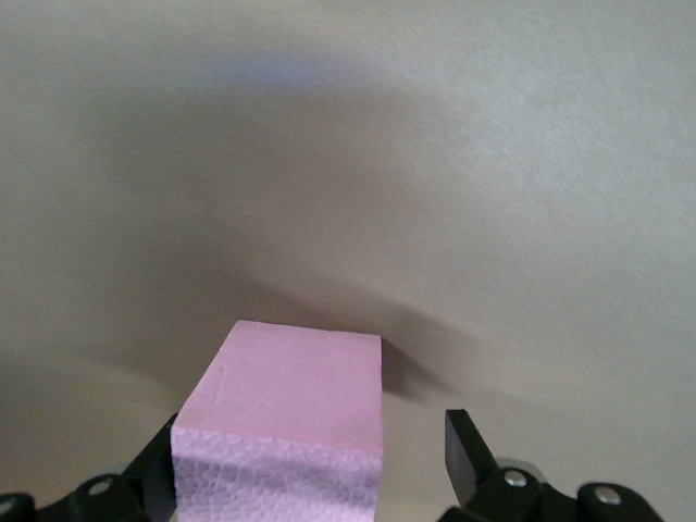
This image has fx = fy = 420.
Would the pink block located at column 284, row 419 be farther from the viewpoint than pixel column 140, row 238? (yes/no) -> No.
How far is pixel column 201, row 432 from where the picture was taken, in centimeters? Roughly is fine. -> 11 cm.
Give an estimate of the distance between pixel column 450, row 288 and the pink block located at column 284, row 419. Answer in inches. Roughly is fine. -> 3 in.
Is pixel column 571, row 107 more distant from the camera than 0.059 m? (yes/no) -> Yes.
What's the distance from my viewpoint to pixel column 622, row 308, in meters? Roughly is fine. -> 0.16 m.
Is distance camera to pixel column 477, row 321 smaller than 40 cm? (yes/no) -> Yes.
